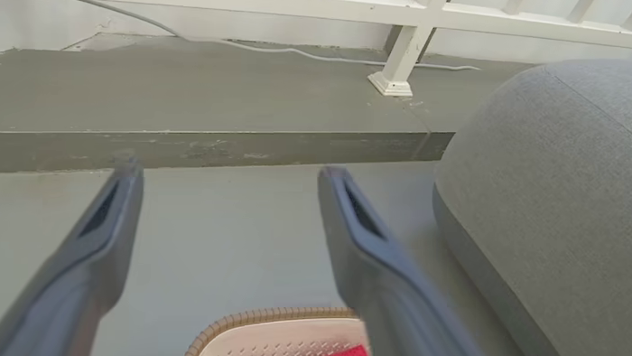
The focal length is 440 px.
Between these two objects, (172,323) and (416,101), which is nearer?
(172,323)

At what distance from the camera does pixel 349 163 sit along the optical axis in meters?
0.805

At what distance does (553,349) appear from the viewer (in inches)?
20.67

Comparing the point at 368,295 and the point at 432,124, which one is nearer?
the point at 368,295

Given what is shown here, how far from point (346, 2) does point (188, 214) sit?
16.78 inches

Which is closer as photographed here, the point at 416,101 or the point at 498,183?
the point at 498,183

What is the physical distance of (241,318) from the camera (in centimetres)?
37.2

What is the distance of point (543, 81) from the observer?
554mm

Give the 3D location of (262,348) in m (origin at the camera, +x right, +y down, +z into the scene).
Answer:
(-0.050, 0.158, 0.412)

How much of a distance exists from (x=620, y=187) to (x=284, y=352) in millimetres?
350

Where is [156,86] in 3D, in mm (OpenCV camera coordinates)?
(-262, -154, 687)

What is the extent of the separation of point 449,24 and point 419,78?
161mm

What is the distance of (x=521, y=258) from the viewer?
0.550 metres

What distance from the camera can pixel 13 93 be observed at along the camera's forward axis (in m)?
0.561

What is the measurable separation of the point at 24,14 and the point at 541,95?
0.755 meters

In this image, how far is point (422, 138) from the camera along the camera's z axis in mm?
841

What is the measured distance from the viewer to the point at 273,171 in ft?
2.391
